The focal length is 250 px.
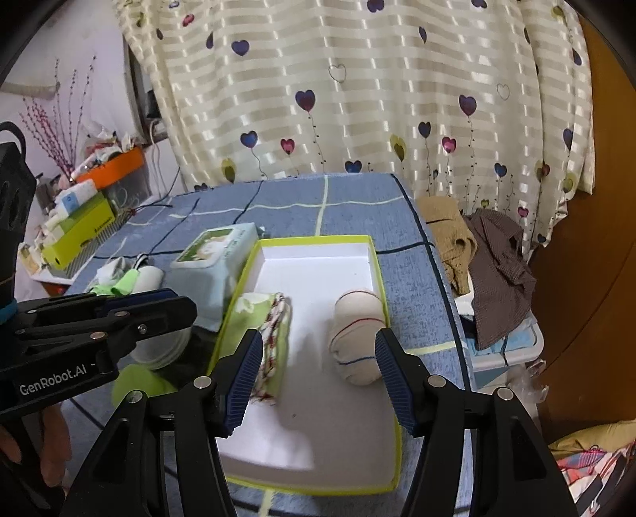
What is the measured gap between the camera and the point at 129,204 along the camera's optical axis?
609mm

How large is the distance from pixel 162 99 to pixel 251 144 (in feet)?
0.954

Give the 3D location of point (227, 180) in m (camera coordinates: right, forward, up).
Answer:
(-0.239, 0.581, 0.234)

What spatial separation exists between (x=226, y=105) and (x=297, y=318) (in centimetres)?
53.4

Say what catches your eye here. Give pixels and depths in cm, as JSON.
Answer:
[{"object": "folded green sock", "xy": [258, 318], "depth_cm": 20.0}, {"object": "rolled beige sock", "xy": [357, 338], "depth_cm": 16.6}, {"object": "shallow box", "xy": [318, 271], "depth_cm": 28.4}]

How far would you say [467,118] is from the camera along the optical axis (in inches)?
18.06

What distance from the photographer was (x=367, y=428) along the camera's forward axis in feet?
0.481

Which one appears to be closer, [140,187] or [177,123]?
[177,123]

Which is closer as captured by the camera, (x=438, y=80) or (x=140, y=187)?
(x=438, y=80)

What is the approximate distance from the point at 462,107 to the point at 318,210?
48.7 cm

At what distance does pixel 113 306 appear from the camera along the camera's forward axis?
0.321 feet

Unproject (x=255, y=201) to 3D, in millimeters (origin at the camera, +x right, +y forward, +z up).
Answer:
(-125, 468, 137)

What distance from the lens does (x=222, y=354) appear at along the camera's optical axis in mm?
182

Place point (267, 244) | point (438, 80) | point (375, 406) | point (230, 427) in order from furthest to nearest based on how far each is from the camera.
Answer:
point (438, 80) → point (267, 244) → point (375, 406) → point (230, 427)

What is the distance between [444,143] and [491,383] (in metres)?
0.817

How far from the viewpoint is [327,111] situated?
0.493m

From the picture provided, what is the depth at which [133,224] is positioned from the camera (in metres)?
0.489

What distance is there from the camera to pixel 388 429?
0.470ft
